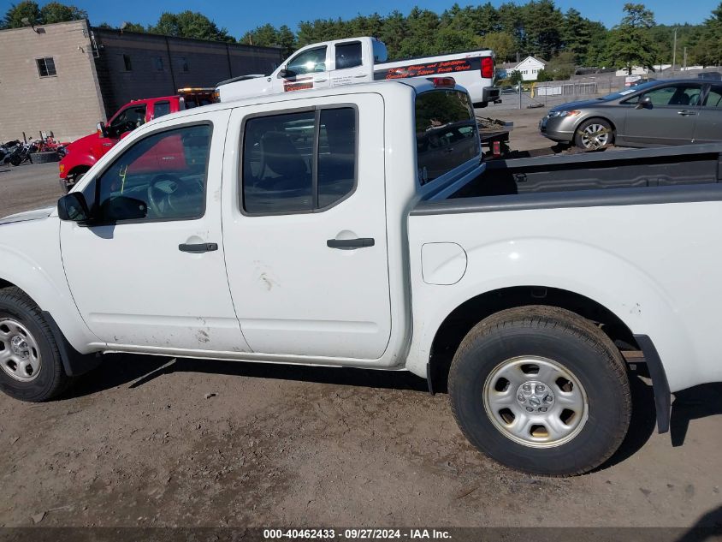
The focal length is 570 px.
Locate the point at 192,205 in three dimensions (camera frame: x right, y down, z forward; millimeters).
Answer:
(-970, -373, 3296)

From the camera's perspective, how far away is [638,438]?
3038mm

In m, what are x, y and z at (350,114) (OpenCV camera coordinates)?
(-0.06, -0.81, 2.96)

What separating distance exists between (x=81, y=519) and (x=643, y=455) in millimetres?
2838

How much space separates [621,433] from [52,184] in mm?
19810

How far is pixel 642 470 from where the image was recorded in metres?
2.80

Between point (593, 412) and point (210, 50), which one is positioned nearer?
point (593, 412)

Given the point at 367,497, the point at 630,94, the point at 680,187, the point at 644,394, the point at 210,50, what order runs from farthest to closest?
the point at 210,50, the point at 630,94, the point at 644,394, the point at 367,497, the point at 680,187

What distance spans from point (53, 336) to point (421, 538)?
274 cm

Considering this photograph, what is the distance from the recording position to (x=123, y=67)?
133ft

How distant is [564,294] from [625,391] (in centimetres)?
52

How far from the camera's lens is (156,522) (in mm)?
2774

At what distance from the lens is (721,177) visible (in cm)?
373

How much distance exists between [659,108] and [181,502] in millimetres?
11942

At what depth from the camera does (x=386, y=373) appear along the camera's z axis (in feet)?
13.4

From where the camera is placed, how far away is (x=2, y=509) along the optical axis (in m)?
2.98

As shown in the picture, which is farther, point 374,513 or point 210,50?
point 210,50

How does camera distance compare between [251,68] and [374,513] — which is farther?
[251,68]

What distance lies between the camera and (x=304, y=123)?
307cm

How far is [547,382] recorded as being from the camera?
2.68 metres

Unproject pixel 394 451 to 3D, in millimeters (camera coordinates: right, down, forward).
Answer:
(186, 992, 3156)

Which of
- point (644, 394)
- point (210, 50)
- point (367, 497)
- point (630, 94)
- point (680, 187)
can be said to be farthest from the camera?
point (210, 50)

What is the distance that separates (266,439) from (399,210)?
1.60 metres
